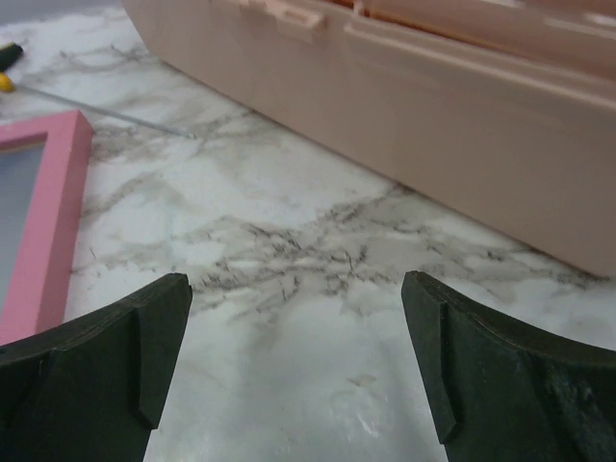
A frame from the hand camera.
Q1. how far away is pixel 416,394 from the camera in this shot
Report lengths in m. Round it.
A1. 0.17 meters.

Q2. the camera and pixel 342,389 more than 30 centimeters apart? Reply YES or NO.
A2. NO.

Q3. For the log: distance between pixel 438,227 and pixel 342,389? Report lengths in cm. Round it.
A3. 11 centimeters.

